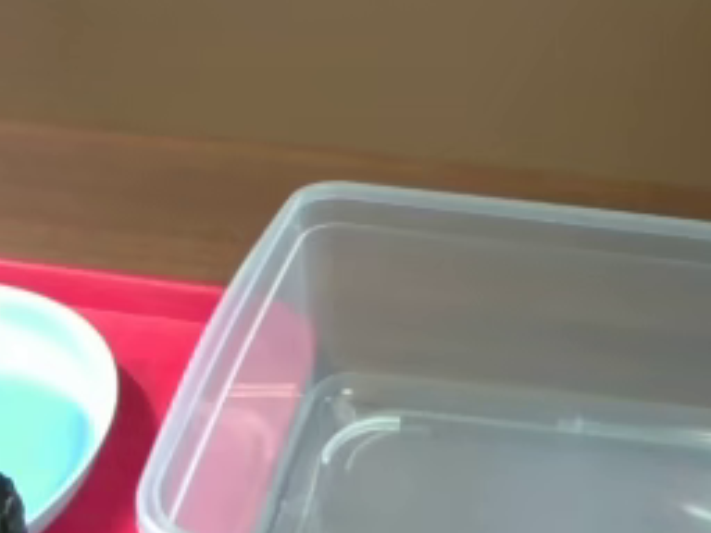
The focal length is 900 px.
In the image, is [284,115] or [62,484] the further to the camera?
[284,115]

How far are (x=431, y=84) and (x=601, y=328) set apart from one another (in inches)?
11.15

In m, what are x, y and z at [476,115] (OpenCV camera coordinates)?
(0.082, -0.102, 0.598)

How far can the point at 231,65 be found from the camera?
60.5cm

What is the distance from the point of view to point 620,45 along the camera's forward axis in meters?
0.56

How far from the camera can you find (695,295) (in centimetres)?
33.8

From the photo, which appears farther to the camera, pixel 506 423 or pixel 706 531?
pixel 506 423

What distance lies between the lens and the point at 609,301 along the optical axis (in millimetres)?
345

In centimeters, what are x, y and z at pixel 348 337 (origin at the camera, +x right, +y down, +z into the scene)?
(-0.2, 2.8, 37.5)

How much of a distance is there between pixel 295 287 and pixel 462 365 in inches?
3.45

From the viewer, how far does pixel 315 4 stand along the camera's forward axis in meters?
0.57

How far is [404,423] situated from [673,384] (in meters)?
0.11

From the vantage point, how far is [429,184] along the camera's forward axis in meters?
0.59

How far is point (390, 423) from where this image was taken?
38.1cm

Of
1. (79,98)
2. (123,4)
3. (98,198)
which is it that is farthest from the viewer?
(79,98)

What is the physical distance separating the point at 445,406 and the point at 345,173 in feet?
0.81

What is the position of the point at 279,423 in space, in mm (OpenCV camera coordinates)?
(-26, 55, 331)

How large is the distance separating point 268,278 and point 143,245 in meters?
0.23

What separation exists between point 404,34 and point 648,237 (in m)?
0.30

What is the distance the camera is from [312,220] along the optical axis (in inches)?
13.33

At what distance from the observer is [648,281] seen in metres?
0.34

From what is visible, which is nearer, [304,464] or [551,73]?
[304,464]

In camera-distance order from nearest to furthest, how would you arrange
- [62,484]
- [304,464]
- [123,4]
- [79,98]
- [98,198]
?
[62,484], [304,464], [98,198], [123,4], [79,98]
